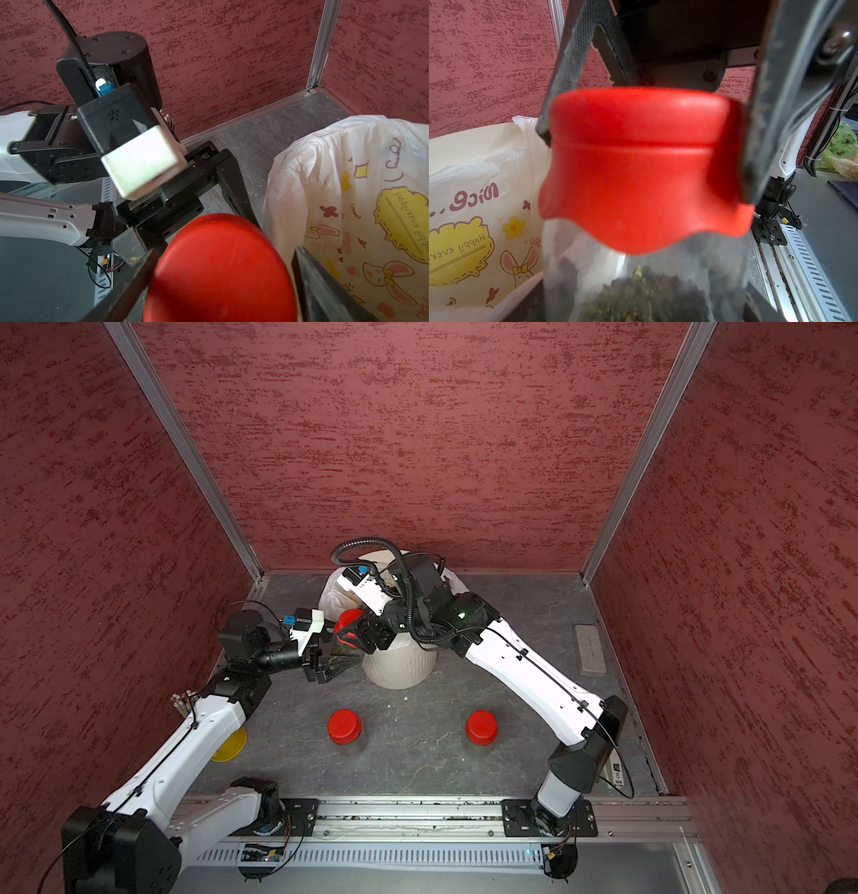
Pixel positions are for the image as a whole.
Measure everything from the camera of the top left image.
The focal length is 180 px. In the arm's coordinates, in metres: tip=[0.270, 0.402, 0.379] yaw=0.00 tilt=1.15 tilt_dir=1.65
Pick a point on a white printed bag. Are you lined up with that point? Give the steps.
White printed bag: at (387, 209)
Going straight down, the gripper lands at: (224, 260)
Offset right in the image ≈ 0.197 m
Offset up in the image ≈ 0.084 m
Image right, in the arm's axes = (cos(yaw), sin(yaw)) = (cos(0.00), sin(0.00)) = (1.000, 0.000)
Image up, in the arm's axes = (-sin(yaw), cos(yaw)) = (0.000, 1.000)
Move = offset right · image right + offset up · image up = 0.197 · (1.000, 0.000) + 0.084 · (0.000, 1.000) = (0.197, 0.084) m
New position = tip + move = (0.270, 0.402) + (0.197, 0.084) = (0.467, 0.486) m
Length of the move = √(0.197² + 0.084²) = 0.214 m
Lined up (within 0.02 m)? 0.214 ≥ 0.02, so no
